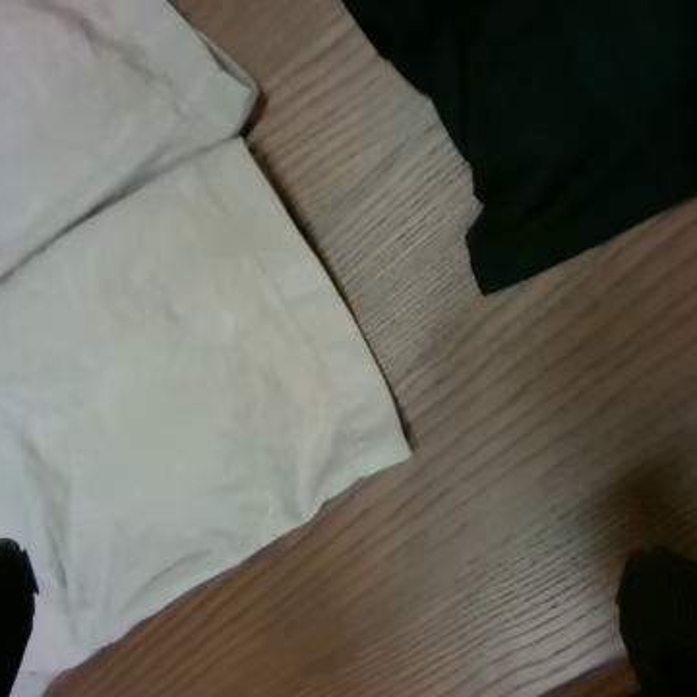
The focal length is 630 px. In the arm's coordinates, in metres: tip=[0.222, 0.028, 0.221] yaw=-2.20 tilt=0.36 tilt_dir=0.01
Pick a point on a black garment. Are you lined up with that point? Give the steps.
Black garment: pixel (622, 103)
Going straight down, the gripper lands at: (427, 351)
Error right in the picture ≈ 0.082 m
Error up in the picture ≈ 0.114 m
Picture right, in the arm's axes = (cos(yaw), sin(yaw)) = (cos(-2.20), sin(-2.20)) = (-0.589, -0.808)
Picture up, in the arm's axes = (-sin(yaw), cos(yaw)) = (0.808, -0.589)
Move = error right · picture right + error up · picture up = 0.082 · (-0.589, -0.808) + 0.114 · (0.808, -0.589) = (0.044, -0.133) m
New position = tip + move = (0.222, 0.028) + (0.044, -0.133) = (0.266, -0.105) m
Distance to move = √(0.044² + (-0.133)²) = 0.140 m
Lined up (within 0.02 m)? 0.140 ≥ 0.02, so no
